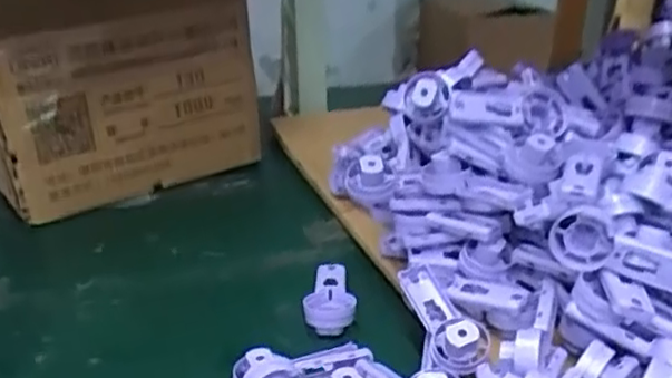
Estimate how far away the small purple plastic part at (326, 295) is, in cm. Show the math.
Edge pixels: (329, 263), (329, 336)
Real size: about 5.8 cm
Apparent size = 336 - 263 = 73 px
Focal length: about 730 px
Distance = focal length * real size / apparent size = 730 * 5.8 / 73 = 58.0 cm
